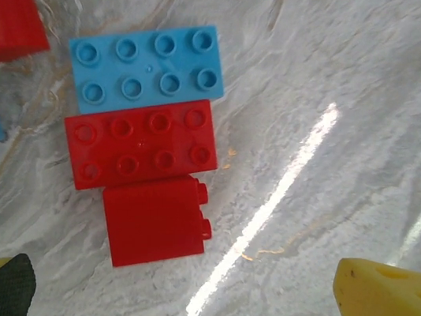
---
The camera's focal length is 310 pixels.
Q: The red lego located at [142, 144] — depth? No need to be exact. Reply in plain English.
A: The red lego located at [142, 144] appears at a camera distance of 135 millimeters.
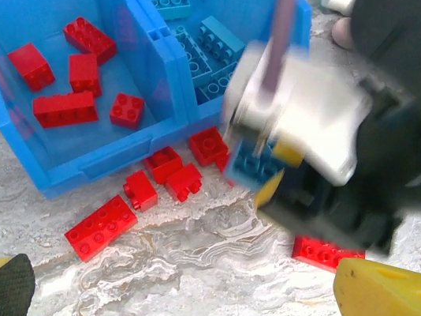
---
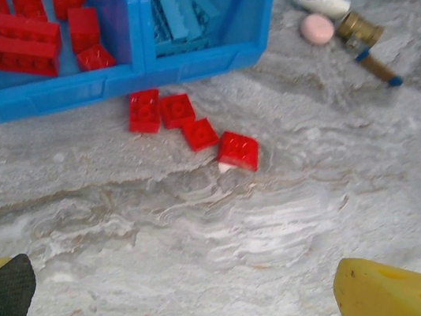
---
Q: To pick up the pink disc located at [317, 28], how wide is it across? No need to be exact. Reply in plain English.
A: The breadth of the pink disc located at [317, 28] is about 51 millimeters.
